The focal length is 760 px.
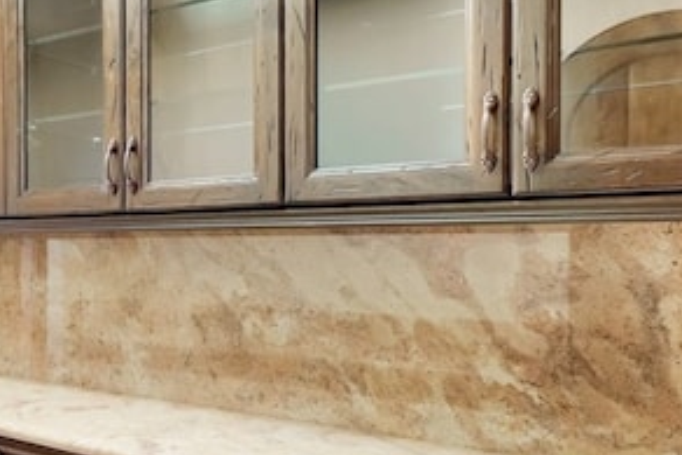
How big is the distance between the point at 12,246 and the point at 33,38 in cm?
86

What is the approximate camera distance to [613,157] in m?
1.33

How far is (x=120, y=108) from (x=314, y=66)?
0.53 m

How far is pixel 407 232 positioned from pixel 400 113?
42 centimetres

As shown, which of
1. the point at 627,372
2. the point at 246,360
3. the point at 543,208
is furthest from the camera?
the point at 246,360

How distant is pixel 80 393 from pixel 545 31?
169cm

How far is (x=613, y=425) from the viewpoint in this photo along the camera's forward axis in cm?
169

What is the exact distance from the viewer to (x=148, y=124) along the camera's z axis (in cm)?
178

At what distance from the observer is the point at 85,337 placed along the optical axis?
2.36 metres

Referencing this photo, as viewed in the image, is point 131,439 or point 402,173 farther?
point 131,439

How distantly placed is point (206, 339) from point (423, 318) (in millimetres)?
656

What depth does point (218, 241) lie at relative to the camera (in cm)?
213

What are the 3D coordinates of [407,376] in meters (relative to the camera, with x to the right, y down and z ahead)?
(0.15, 0.36, 1.88)

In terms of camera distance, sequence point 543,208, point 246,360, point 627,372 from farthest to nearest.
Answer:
point 246,360 > point 627,372 > point 543,208

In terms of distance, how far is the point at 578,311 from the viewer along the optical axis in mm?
1719

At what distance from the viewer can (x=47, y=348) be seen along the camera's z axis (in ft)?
7.97

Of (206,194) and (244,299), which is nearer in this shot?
(206,194)

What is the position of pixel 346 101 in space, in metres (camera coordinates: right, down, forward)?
(0.00, -0.26, 1.58)

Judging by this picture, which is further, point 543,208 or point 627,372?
point 627,372

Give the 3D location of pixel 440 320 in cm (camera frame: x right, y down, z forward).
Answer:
(22, 22, 184)

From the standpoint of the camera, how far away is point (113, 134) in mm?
1809

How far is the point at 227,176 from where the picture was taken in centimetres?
168

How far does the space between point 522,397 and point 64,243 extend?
4.90 ft
